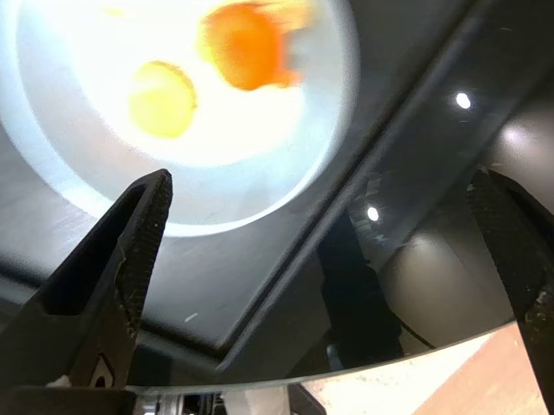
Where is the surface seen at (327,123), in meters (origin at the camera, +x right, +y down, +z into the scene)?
(0.023, -0.038, 0.194)

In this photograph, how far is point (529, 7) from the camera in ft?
0.638

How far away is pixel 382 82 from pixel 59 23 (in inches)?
5.75

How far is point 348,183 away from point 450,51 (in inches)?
3.19

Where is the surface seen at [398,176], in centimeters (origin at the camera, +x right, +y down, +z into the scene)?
(6.6, -1.7, 23.0)

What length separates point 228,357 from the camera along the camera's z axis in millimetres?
280

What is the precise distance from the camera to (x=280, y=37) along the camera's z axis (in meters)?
0.187

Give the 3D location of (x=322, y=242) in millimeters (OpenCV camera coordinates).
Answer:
(26, 20, 245)

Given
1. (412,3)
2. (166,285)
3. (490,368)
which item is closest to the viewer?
(412,3)

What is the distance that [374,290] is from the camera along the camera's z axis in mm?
263

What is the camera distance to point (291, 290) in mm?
259

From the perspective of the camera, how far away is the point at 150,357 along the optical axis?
277 mm

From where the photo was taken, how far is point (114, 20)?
0.599 feet

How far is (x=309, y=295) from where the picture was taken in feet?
0.861

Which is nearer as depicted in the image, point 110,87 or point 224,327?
point 110,87

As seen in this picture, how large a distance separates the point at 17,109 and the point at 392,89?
17.6 cm

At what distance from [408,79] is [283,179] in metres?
0.078

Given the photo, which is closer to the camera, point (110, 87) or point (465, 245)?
point (110, 87)

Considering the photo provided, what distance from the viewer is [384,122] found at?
0.702ft

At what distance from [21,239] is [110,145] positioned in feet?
0.255

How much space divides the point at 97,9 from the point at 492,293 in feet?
0.879

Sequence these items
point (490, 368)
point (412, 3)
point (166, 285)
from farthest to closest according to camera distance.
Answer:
1. point (490, 368)
2. point (166, 285)
3. point (412, 3)

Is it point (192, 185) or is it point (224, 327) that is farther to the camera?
point (224, 327)
